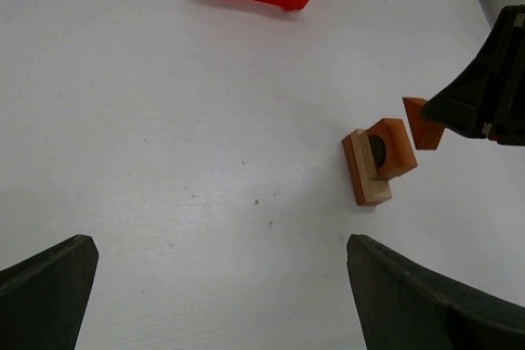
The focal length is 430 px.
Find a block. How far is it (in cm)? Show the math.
Location: (399, 160)
Opposite edges: (381, 121), (399, 175)
Size in pixels = √((399 − 381)² + (175 − 121)²) = 57 px
True size ≈ 6.3 cm
Depth = focal length × true size ÷ size in pixels = 430 × 6.3 ÷ 57 = 47.5 cm
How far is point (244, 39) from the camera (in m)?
0.527
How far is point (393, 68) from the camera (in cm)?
62.3
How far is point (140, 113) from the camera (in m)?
0.434
